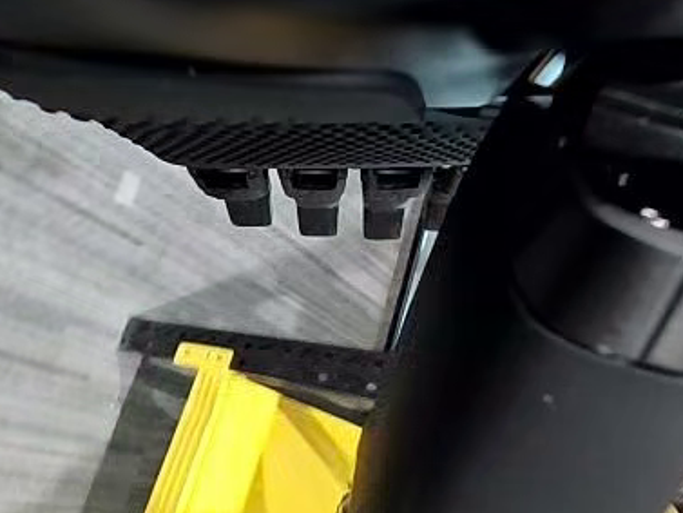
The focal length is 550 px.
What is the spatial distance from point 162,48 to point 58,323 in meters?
0.691

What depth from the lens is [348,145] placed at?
0.293ft

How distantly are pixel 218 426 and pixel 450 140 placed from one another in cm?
54.3

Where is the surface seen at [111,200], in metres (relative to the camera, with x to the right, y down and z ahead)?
(-0.290, -0.070, 0.705)

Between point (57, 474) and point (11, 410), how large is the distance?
104 millimetres

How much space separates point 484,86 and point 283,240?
89.3 cm

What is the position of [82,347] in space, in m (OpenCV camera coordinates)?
(-0.321, 0.114, 0.687)

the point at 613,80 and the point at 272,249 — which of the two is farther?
the point at 272,249

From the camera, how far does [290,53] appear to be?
0.058 metres

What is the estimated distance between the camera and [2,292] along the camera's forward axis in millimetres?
616

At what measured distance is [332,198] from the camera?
171mm

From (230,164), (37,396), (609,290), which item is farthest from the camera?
(37,396)

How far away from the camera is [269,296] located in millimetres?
927

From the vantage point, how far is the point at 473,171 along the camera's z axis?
0.197 ft

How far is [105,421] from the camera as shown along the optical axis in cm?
71.6

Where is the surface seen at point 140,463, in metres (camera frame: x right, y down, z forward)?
(-0.278, 0.288, 0.758)

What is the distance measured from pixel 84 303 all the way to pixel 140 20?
27.67 inches

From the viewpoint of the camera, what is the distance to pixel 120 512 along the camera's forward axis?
0.737 meters

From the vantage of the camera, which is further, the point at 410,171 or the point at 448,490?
the point at 410,171

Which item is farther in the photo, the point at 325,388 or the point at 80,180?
the point at 80,180

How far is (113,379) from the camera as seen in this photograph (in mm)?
720

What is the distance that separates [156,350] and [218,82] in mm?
635

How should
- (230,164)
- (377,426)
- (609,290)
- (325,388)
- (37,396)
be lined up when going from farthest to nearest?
(37,396) → (325,388) → (230,164) → (377,426) → (609,290)
